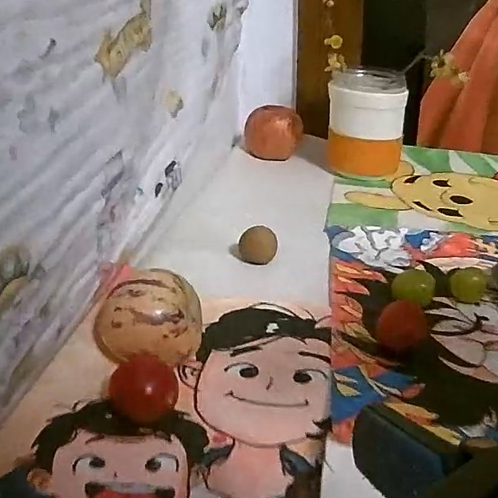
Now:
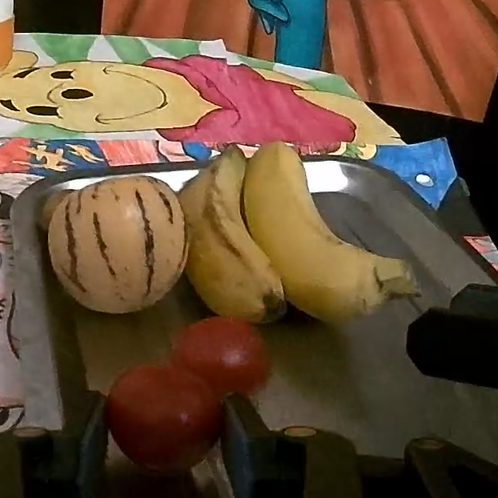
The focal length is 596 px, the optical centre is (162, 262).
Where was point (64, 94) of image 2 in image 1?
[452, 199]
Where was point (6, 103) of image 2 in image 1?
[419, 204]
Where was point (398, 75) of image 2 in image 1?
out of view
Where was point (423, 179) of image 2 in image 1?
out of view
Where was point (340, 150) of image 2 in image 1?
out of view
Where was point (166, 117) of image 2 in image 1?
out of view
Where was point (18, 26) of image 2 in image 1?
hidden
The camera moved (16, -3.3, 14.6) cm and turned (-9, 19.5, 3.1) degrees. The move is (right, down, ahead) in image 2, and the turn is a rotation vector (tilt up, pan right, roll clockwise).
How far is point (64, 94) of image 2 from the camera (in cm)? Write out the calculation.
Same point in image 1: (452, 199)
Lens distortion: too large to triangulate
Depth by eye ≈ 43.2 cm
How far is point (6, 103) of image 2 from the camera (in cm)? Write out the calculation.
Same point in image 1: (419, 204)
Lens distortion: too large to triangulate
Depth by eye ≈ 40.1 cm
